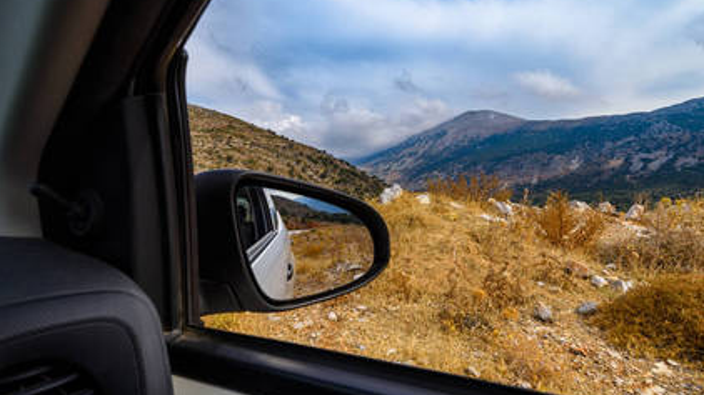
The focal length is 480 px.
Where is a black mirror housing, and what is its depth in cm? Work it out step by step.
Pixel: (232, 257)
Endpoints: (189, 252), (387, 237)
Size in the image = sqrt((387 - 189)^2 + (252 - 237)^2) = 199 px
Actual size: about 21.3 cm
Distance = focal length * actual size / size in the image = 480 * 21.3 / 199 = 51.4 cm
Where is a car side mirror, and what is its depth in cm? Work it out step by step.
Pixel: (281, 242)
Endpoints: (197, 237), (389, 250)
Size in the image = sqrt((389 - 197)^2 + (250 - 237)^2) = 192 px
Actual size: about 23.8 cm
Distance = focal length * actual size / size in the image = 480 * 23.8 / 192 = 59.5 cm
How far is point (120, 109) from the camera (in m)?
0.461
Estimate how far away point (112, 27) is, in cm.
42.2
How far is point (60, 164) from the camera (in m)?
0.475
